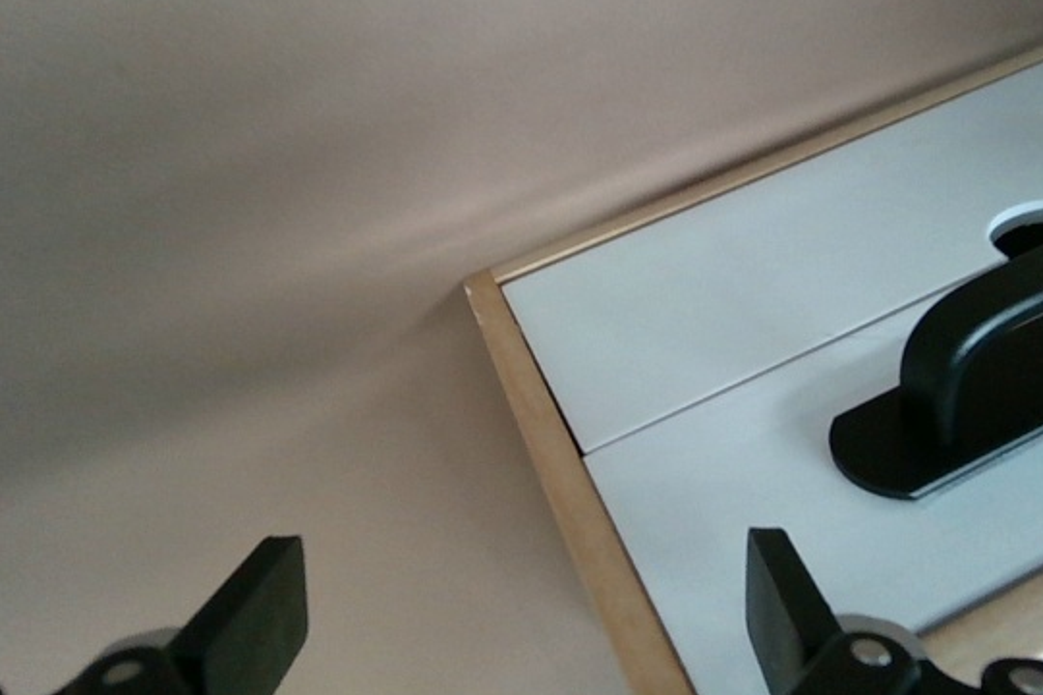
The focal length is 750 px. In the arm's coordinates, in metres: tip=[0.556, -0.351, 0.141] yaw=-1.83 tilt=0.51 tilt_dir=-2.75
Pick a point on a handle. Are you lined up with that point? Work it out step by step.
Handle: at (1036, 354)
Going straight down, the gripper lands at: (426, 256)
Offset right in the image ~ 0.145 m
Offset up in the image ~ 0.012 m, ignoring height (the point only appears below the landing spot because of the viewpoint)
Image right, in the arm's axes = (cos(yaw), sin(yaw)) = (cos(-1.83), sin(-1.83)) = (-0.256, -0.967)
Image up, in the arm's axes = (-sin(yaw), cos(yaw)) = (0.967, -0.256)
Move = offset right * image right + offset up * image up = 0.145 * (-0.256, -0.967) + 0.012 * (0.967, -0.256) = (-0.026, -0.143) m
New position = tip + move = (0.556, -0.351) + (-0.026, -0.143) = (0.530, -0.494) m
Distance to move = sqrt((-0.026)**2 + (-0.143)**2) = 0.145 m
Lined up (within 0.02 m)? 0.145 >= 0.02, so no
